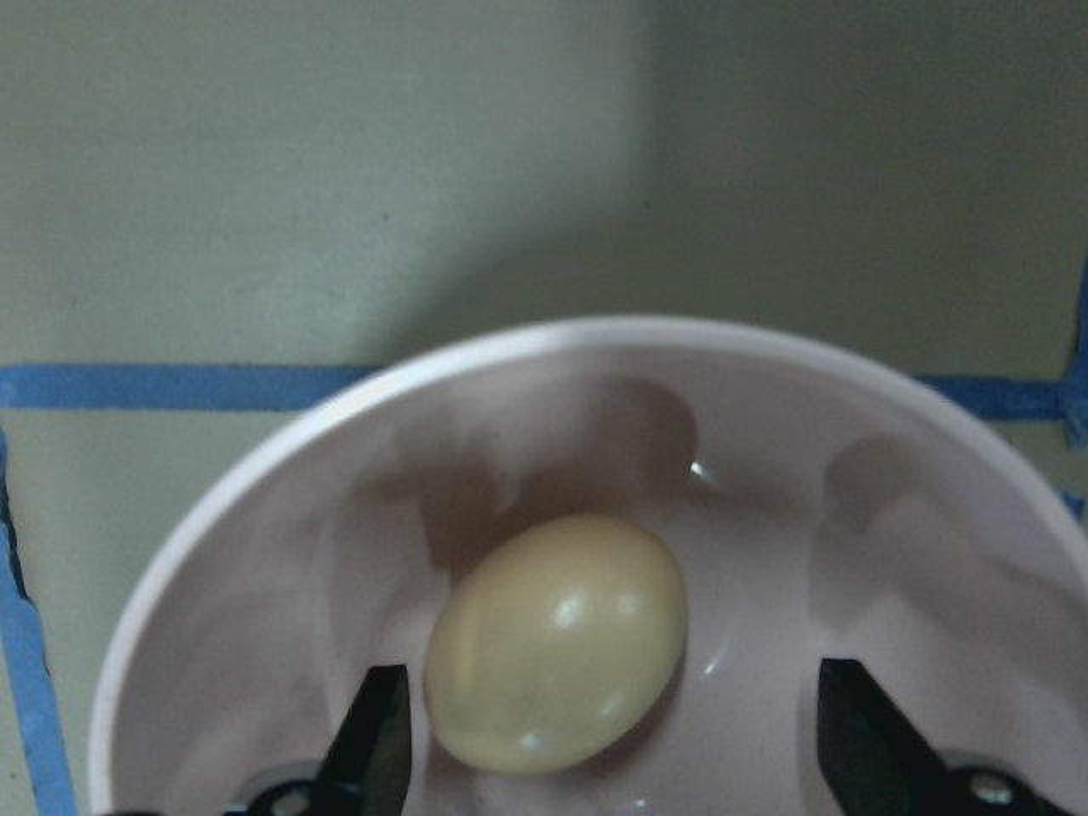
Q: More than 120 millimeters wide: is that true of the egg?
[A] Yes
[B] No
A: [B] No
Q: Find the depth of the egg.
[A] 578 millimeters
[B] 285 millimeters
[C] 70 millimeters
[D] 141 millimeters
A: [D] 141 millimeters
